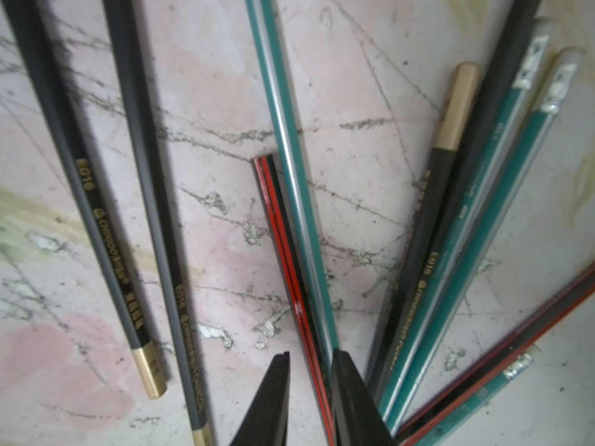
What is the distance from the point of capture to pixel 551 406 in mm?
137

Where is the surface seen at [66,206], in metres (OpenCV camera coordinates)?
(-0.076, -0.005, 0.089)

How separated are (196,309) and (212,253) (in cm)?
2.4

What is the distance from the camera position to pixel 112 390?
114 millimetres

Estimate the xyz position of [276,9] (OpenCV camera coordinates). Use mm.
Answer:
(-6, -58, 75)

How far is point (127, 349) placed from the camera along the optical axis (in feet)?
0.355

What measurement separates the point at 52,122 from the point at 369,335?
13.0cm

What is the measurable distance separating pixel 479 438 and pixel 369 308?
0.110 meters

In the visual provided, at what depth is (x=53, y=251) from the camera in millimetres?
94

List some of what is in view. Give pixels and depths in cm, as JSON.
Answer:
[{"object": "red-and-black pencil", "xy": [294, 274], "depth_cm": 9.6}]

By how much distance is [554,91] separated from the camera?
0.273 feet

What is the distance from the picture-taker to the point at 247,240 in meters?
0.097

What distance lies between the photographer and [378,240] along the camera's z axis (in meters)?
0.100

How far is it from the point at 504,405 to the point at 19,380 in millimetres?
224

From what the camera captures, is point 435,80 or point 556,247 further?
point 556,247

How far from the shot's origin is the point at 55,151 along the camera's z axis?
84 millimetres

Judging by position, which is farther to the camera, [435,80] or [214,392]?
[214,392]
